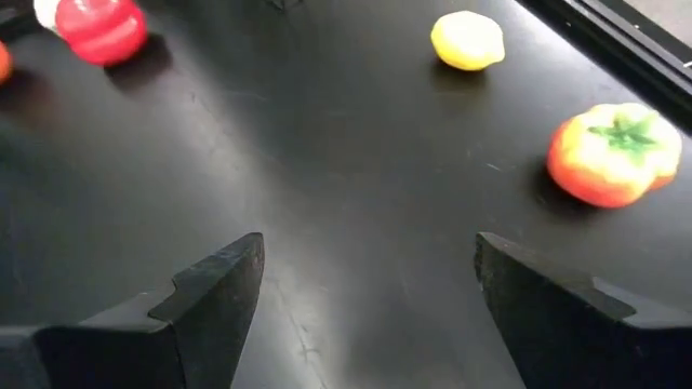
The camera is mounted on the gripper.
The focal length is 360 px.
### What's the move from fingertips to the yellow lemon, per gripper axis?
right: 10.2 cm / up: 8.1 cm / forward: 26.0 cm

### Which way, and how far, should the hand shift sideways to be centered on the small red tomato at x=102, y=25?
left: 26.7 cm

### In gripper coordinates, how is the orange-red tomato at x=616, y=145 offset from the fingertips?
right: 18.1 cm / up: 0.1 cm / forward: 14.8 cm

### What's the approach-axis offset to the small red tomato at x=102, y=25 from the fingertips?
roughly 31.1 cm

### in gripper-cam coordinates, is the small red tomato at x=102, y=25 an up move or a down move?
up

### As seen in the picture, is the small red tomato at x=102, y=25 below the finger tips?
no

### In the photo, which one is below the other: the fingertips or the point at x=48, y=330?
the point at x=48, y=330

